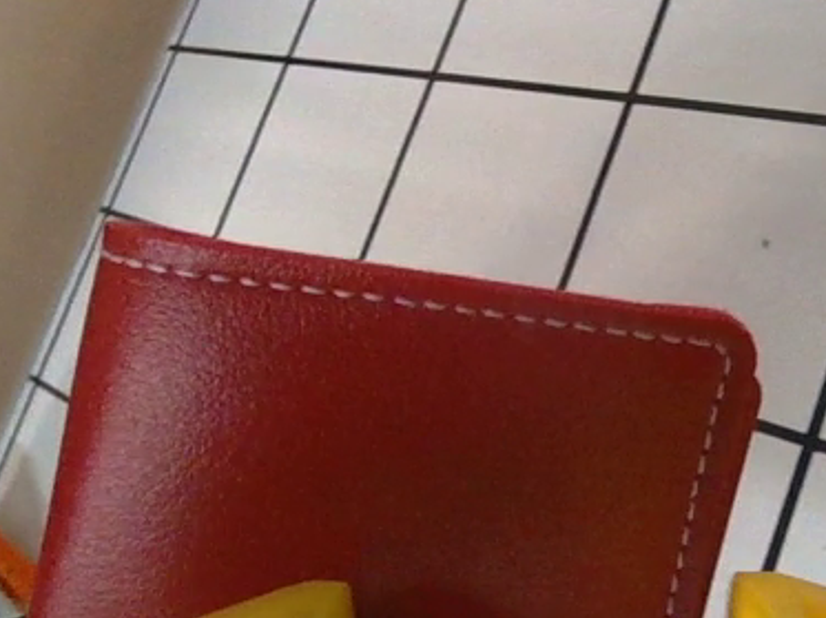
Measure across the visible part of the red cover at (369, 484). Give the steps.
Real size ≈ 6.8 cm
Edges: (63, 446), (722, 529)
Size in the image = √((722 − 63)² + (529 − 446)²) = 664 px
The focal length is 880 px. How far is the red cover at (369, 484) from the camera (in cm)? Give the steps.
Distance from the camera = focal length × real size / size in the image = 880 × 6.8 / 664 = 9.0 cm
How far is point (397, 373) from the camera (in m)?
0.09
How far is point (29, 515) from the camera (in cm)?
44.1
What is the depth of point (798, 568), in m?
0.25
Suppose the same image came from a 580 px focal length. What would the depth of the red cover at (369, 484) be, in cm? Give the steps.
Distance from the camera = focal length × real size / size in the image = 580 × 6.8 / 664 = 5.9 cm
